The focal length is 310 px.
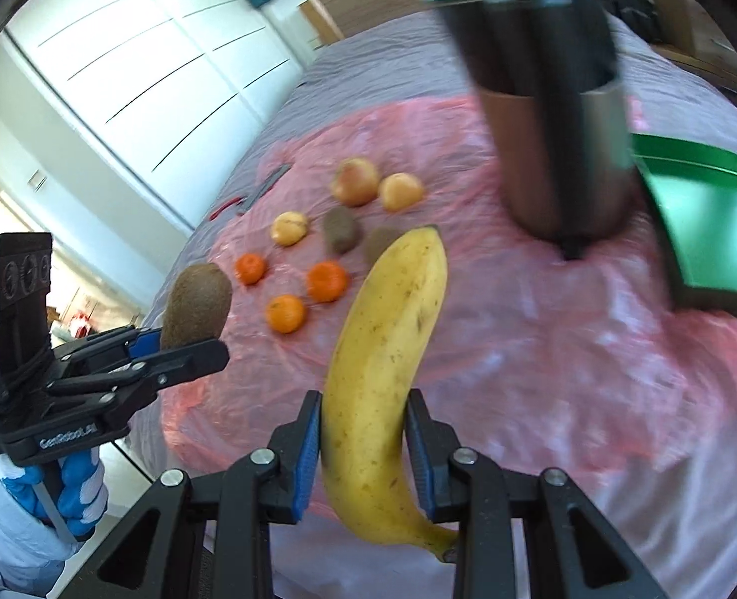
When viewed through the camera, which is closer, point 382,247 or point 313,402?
point 313,402

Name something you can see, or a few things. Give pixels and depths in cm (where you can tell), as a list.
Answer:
- green tray (714, 233)
- banana (387, 377): 9.6 cm

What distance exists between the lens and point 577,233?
0.22m

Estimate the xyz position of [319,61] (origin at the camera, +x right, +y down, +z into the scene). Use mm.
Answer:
(-237, -1224, 1208)

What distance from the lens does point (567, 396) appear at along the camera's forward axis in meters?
0.16

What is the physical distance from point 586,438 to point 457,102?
1.606 feet

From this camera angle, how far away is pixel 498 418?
0.18m

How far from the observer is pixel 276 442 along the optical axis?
0.265 ft

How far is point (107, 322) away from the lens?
9.210 ft

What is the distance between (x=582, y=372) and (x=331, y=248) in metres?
0.29

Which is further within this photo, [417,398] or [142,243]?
[142,243]

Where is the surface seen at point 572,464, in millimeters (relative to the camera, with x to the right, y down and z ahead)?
(126, 98, 137)

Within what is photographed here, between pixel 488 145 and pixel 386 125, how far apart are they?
199 millimetres

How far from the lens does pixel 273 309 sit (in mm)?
331

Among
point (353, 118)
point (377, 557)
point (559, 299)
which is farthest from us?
point (353, 118)

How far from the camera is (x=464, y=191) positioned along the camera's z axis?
1.041 ft

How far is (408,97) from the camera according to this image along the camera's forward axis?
54.5cm

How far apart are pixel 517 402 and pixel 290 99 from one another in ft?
4.54
